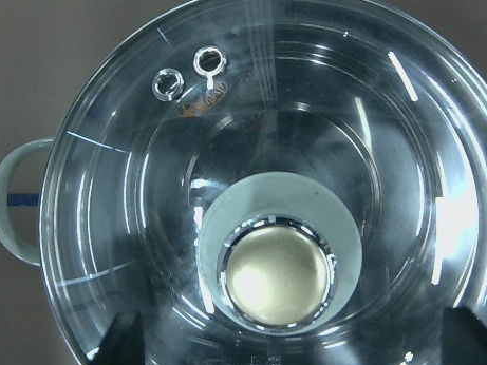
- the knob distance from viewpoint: 0.178 m.
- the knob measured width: 0.038 m.
